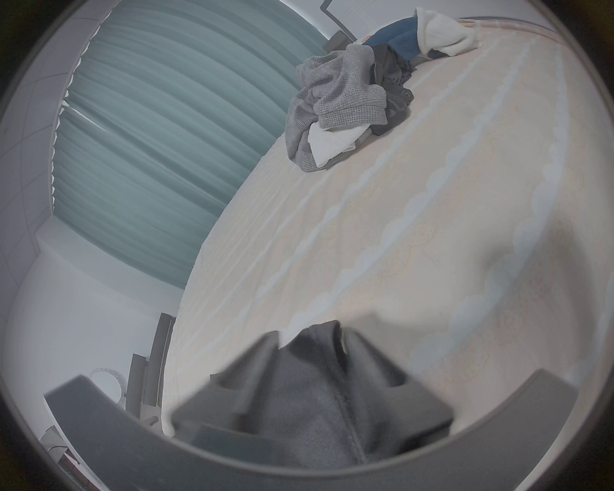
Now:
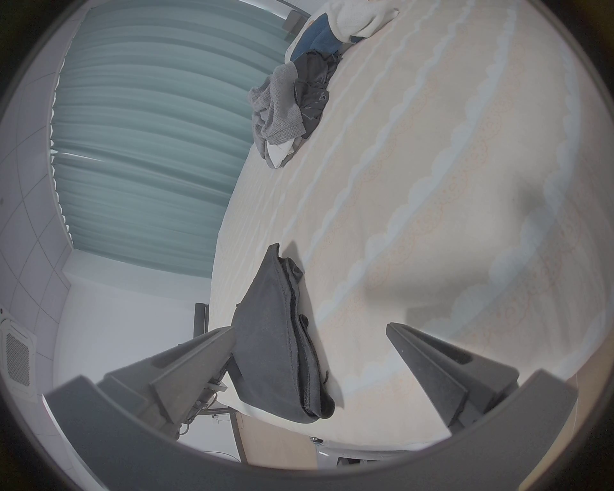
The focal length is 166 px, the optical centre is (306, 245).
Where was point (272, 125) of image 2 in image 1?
[341, 96]
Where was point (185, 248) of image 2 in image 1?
[163, 250]
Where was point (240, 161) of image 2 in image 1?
[243, 170]
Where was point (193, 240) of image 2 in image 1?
[174, 244]
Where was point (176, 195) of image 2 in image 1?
[167, 191]
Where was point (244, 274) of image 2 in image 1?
[231, 319]
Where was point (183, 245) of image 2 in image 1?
[161, 247]
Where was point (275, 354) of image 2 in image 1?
out of view
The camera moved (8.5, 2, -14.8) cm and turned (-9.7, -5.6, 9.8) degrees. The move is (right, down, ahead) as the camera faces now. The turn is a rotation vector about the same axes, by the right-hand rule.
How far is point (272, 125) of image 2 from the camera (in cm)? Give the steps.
In image 1: (341, 96)
Lens distortion: too large to triangulate
Depth by eye ~ 26.6 cm
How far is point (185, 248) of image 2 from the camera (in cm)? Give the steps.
In image 1: (163, 250)
Lens distortion: too large to triangulate
Depth by eye ~ 195.7 cm
